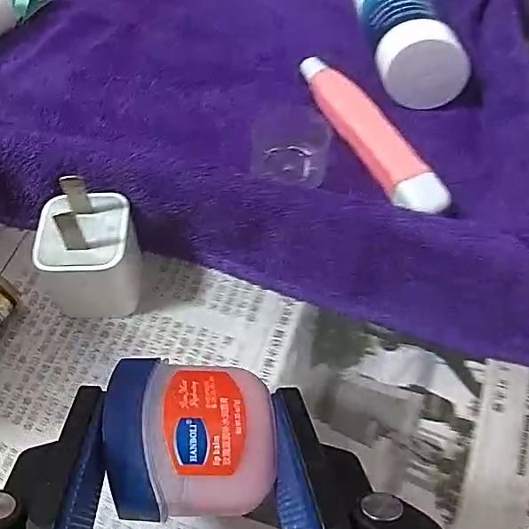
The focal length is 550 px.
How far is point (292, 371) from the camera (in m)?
0.152
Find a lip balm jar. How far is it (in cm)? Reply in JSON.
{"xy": [199, 437], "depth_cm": 10.4}
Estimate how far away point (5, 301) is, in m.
0.163
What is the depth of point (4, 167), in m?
0.166
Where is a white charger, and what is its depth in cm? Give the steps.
Location: (88, 249)
Edges: (33, 248), (140, 248)
Size in pixels = 140 - 33 = 107 px
True size ~ 3.0 cm
Distance from the camera = focal length * true size / size in pixels = 550 * 3.0 / 107 = 15.4 cm
